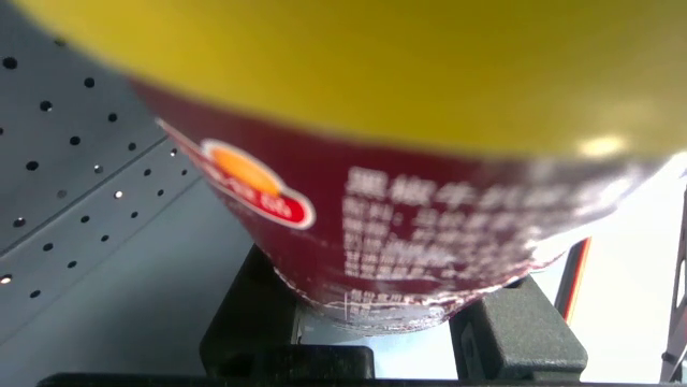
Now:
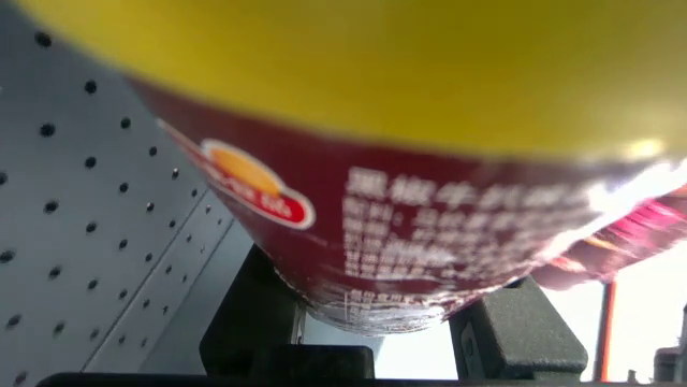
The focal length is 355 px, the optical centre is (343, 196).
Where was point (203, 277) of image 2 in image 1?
[177, 200]
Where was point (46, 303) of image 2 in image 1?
[29, 133]
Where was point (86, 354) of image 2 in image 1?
[49, 212]
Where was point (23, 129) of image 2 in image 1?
out of view
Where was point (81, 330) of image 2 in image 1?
[51, 183]
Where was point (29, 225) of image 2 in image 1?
[38, 48]
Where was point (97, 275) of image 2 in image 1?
[81, 134]
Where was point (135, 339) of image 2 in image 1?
[98, 227]
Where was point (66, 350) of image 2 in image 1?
[32, 196]
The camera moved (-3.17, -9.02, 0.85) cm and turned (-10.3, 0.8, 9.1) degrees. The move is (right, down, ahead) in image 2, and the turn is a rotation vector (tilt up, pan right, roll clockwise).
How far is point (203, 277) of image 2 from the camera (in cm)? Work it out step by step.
In image 1: (177, 200)
Lens distortion: small
Without the rotation = (177, 200) rotated by (10.3, -0.8, -9.1) degrees = (167, 163)
Parallax in y = 163 - 277 = -114 px
Pixels from centre = 163 - 196 = -33 px
Depth = (focal length × move down - pixels from centre × move ahead) / parallax = (355 × (-9.02) - (-33) × 0.85) / (-114) = (-3202.1 - (-28.05)) / (-114) = -3174.05 / (-114) = 27.8 cm
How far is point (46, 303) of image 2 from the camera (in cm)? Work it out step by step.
In image 1: (29, 133)
Lens distortion: small
Without the rotation = (29, 133) rotated by (10.3, -0.8, -9.1) degrees = (-3, 118)
Parallax in y = 118 - 303 = -185 px
Pixels from centre = 118 - 196 = -78 px
Depth = (focal length × move down - pixels from centre × move ahead) / parallax = (355 × (-9.02) - (-78) × 0.85) / (-185) = (-3202.1 - (-66.3)) / (-185) = -3135.8 / (-185) = 17.0 cm
